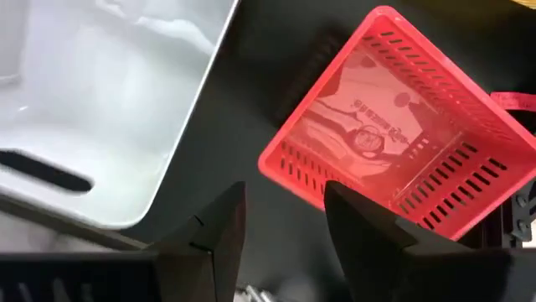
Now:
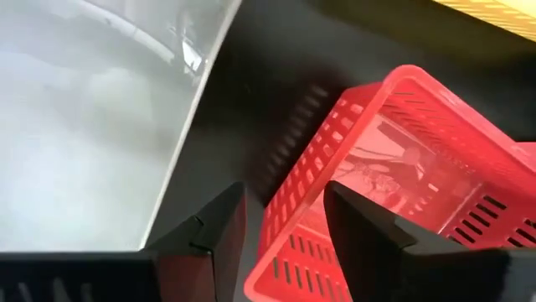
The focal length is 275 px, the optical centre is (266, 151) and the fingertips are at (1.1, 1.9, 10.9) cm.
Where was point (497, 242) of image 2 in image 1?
[464, 177]
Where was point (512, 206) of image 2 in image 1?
[484, 150]
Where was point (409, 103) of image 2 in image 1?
[393, 43]
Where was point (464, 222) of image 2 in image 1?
[443, 163]
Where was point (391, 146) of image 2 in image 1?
[382, 88]
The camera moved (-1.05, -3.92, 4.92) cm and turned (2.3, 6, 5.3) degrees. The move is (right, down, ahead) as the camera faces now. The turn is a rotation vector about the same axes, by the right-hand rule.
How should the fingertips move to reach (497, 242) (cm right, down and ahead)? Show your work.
In image 1: (464, 177)
Lens distortion: small
Corrected for the turn = (464, 177) rotated by (-2.3, -6, -5.3) degrees = (426, 170)
Shift in y = 170 - 242 = -72 px
Pixels from centre = 170 - 151 = 19 px
Depth = (focal length · move down - pixels from centre · move ahead) / shift = (275 · (-3.92) - 19 · 4.92) / (-72) = (-1078 - 93.48) / (-72) = -1171.48 / (-72) = 16.3 cm
Right of the camera ≈ 13.9 cm
Down from the camera ≈ 5.5 cm
From the fingertips = (right, down, depth) - fingertips = (13.9, 5.5, 16.3) - (1.1, 1.9, 10.9) = (12.8, 3.6, 5.4) cm
Between the fingers? no
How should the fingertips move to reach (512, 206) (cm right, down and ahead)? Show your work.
In image 1: (484, 150)
Lens distortion: small
Corrected for the turn = (484, 150) rotated by (-2.3, -6, -5.3) degrees = (440, 143)
Shift in x = 440 - 512 = -72 px
Pixels from centre = 440 - 266 = 174 px
Depth = (focal length · move right - pixels from centre · move ahead) / shift = (275 · (-1.05) - 174 · 4.92) / (-72) = (-288.75 - 856.08) / (-72) = -1144.83 / (-72) = 15.9 cm
Right of the camera ≈ 14.5 cm
Down from the camera ≈ 3.2 cm
From the fingertips = (right, down, depth) - fingertips = (14.5, 3.2, 15.9) - (1.1, 1.9, 10.9) = (13.4, 1.3, 5.0) cm
Between the fingers? no
